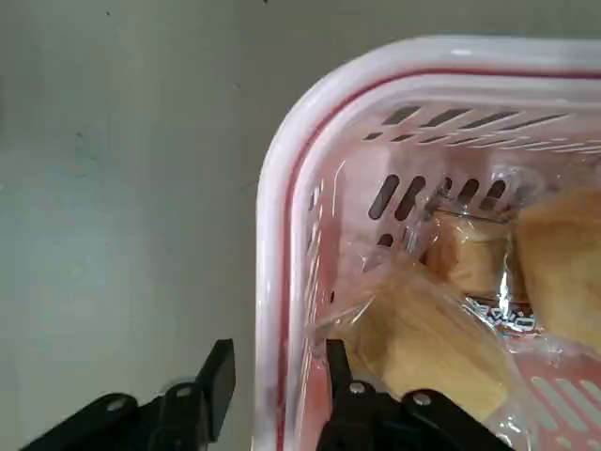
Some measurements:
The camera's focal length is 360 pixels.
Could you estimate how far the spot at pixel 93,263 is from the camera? 269 millimeters
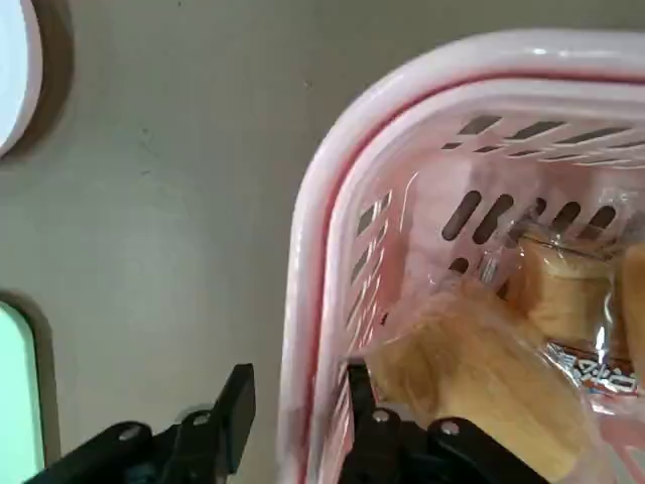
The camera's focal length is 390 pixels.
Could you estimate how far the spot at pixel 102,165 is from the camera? 274 millimeters
